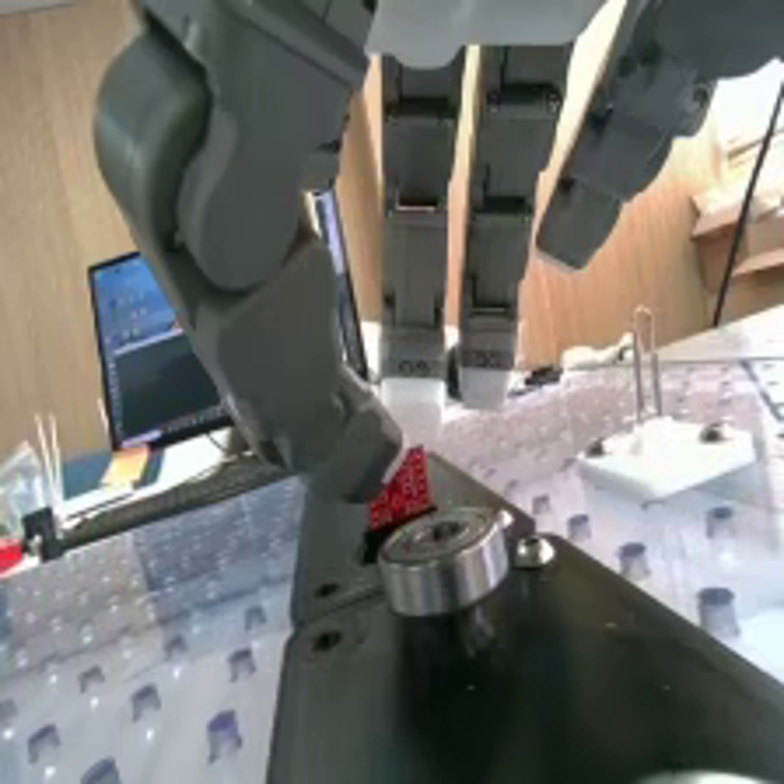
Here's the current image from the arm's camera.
How far away does the round metal fitting near [442, 561] sit from the point where this was shot, in cm? No need to be exact.
8 cm.
To grasp the round metal fitting near [442, 561], what opening width is needed, in cm? No need to be exact.
2 cm.
